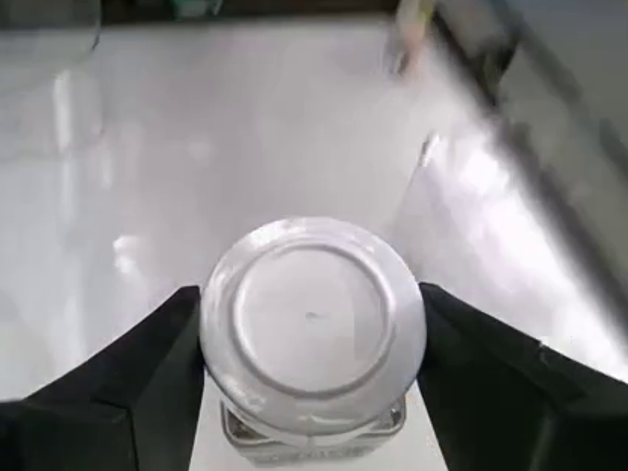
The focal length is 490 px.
(1) From this vantage point, how far off is pixel (447,90), in centimeters? A rough figure will do. Don't use digits.
Solution: sixty centimetres
(2) If I'm looking through this camera, how far away is pixel (578,250), in centimeters? A rough figure will do. Don't use digits.
Solution: fifty centimetres
(3) From this vantage point, how far off is pixel (227,365), in centimeters? A rough figure will do. Don't use digits.
Solution: nine centimetres
